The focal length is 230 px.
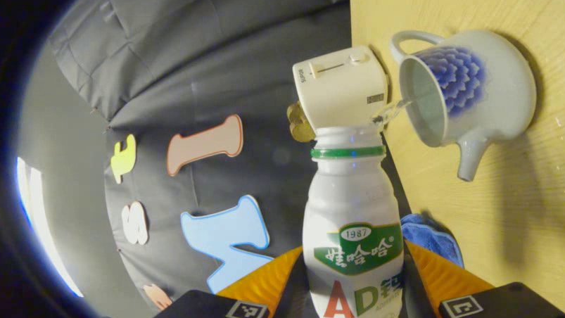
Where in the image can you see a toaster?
(340, 86)

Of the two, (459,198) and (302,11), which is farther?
(302,11)

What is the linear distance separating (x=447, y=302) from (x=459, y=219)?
25.1 cm

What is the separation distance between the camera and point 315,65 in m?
0.365

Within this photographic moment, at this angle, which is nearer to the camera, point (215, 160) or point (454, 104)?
point (454, 104)

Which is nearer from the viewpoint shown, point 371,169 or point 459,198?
point 371,169

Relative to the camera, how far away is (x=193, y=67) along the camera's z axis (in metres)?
0.660

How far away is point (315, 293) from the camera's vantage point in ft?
0.368

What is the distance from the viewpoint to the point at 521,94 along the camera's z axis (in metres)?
0.056

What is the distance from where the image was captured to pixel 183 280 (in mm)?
641

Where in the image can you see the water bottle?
(355, 237)

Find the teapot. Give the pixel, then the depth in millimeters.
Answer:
[468, 93], 70 millimeters

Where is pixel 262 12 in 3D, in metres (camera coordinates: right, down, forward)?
(-0.099, -0.478, 0.535)

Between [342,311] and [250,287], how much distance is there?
0.181ft

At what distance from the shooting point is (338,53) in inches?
14.33

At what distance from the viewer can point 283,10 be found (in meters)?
0.522

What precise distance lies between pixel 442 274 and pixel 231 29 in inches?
28.71

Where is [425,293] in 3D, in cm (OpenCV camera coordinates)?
(5.7, 7.1, 6.9)

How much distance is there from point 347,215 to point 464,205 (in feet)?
0.723

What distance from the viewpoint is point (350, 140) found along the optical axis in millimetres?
104
